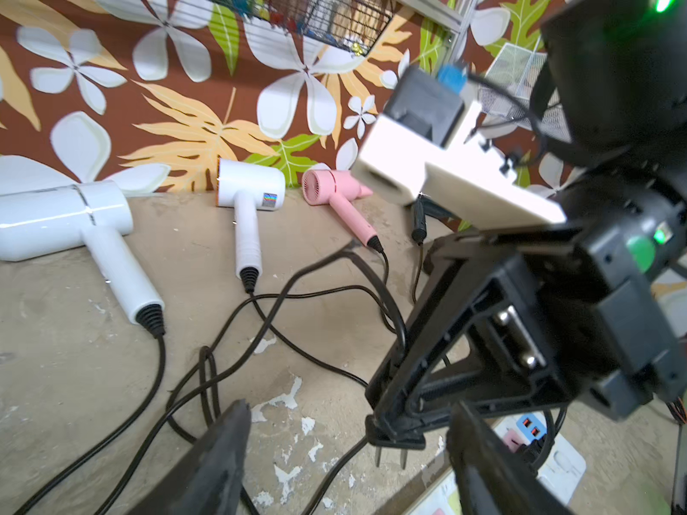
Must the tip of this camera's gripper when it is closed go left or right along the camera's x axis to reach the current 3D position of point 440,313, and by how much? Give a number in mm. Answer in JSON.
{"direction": "right", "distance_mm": 40}

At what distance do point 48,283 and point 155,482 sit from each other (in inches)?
9.48

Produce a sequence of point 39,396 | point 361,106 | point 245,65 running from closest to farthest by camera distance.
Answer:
point 39,396
point 245,65
point 361,106

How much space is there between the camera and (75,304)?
31.1 cm

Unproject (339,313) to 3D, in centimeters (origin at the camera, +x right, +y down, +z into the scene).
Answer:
(-0.4, 7.2, 40.2)

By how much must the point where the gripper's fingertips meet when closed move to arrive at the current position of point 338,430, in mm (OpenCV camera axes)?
(-7, 110, 190)

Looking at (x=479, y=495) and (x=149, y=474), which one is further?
(x=149, y=474)

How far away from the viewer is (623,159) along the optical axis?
0.13 m

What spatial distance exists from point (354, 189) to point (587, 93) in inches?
20.18

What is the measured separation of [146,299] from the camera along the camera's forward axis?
0.990 ft

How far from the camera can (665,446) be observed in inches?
15.12

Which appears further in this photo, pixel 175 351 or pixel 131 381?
pixel 175 351

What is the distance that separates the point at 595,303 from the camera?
94 mm

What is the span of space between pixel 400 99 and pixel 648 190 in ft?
0.37

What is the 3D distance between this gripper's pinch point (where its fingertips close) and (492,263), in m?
0.08

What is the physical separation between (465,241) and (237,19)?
1.669ft

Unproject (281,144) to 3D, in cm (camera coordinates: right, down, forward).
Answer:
(-13.2, -22.6, 61.7)

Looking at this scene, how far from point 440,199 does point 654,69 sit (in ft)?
0.29

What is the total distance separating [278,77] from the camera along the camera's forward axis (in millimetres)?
535

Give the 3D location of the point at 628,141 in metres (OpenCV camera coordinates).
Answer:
(0.126, -0.048, 0.123)

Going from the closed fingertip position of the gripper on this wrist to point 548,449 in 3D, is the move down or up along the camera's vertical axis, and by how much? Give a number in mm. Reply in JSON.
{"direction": "down", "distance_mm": 89}

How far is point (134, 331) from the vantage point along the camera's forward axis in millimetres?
305

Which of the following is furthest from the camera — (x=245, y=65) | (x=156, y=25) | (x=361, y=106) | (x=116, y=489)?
(x=361, y=106)

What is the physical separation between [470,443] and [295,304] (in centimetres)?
32.8

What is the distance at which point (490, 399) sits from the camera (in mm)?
123

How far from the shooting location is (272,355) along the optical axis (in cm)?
32.8

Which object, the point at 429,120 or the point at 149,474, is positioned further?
the point at 149,474
